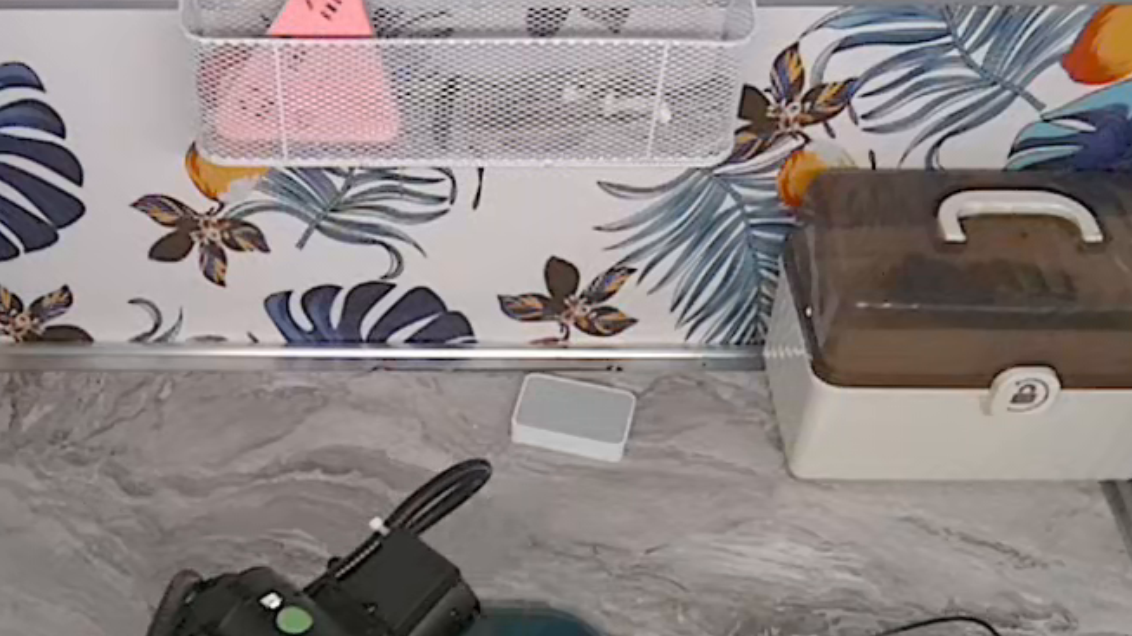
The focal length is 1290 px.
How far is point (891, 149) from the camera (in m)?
1.095
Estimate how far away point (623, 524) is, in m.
1.115
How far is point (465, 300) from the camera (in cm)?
124.2
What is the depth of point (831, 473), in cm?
113.2
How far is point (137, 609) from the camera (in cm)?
106.3
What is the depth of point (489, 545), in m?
1.102
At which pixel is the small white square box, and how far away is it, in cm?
(579, 416), 117.4 cm
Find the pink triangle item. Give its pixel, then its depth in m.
(321, 78), 0.935 m
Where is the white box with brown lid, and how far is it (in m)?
(930, 324), 1.046 m
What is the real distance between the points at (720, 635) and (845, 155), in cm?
42.5
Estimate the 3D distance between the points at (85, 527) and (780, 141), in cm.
67.7
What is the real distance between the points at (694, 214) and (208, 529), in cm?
51.4
